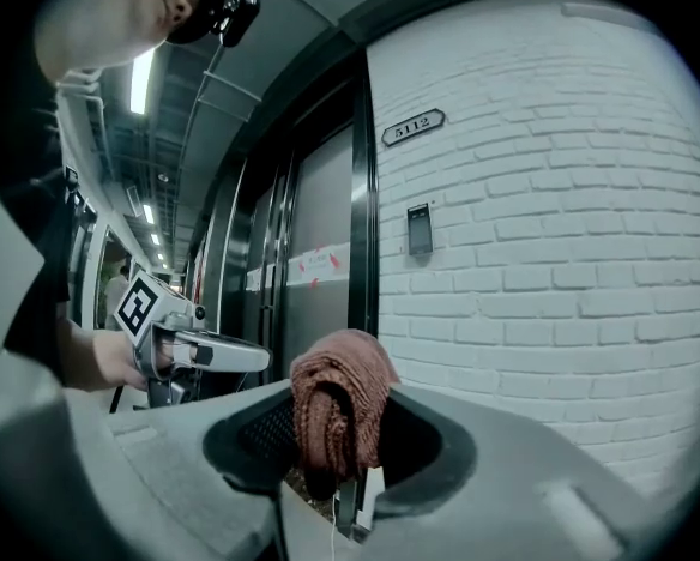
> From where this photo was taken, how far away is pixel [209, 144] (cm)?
around 164.4 centimeters
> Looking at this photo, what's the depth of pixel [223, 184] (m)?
around 2.025 meters
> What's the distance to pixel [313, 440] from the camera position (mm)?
around 63 millimeters
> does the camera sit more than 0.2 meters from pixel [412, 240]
yes
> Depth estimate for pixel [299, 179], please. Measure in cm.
around 144.4 centimeters
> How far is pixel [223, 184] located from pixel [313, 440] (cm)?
around 296.3 centimeters
